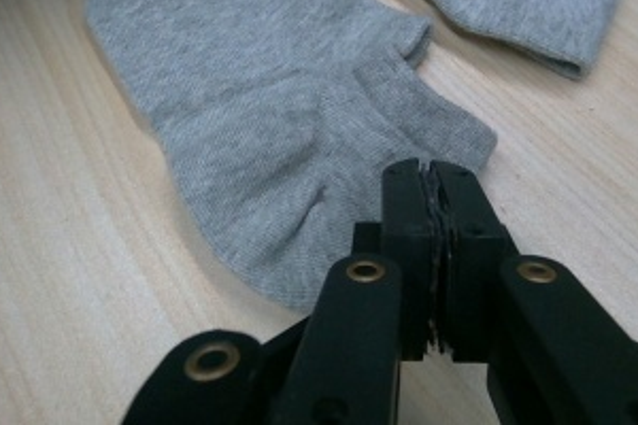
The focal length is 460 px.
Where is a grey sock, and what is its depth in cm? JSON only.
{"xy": [264, 58], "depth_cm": 12.9}
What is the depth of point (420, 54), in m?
0.137
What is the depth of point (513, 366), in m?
0.065
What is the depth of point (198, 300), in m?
0.108
